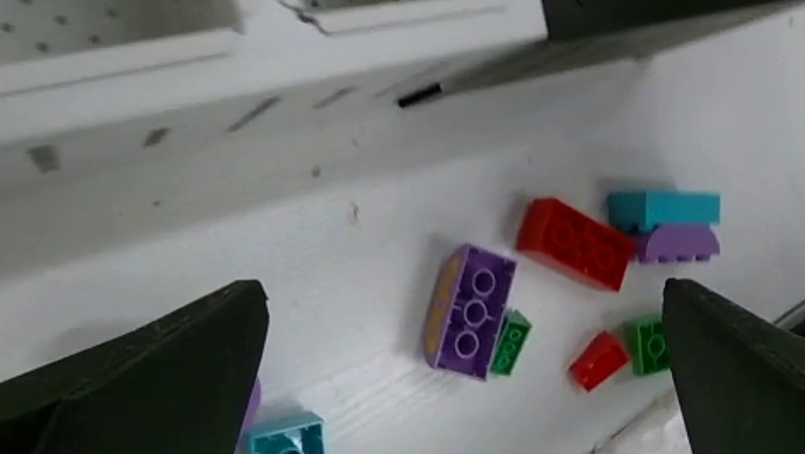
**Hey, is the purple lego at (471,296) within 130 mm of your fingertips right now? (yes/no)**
no

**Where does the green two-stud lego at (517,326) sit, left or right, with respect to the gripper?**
right

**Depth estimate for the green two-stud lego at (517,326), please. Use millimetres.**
357 mm

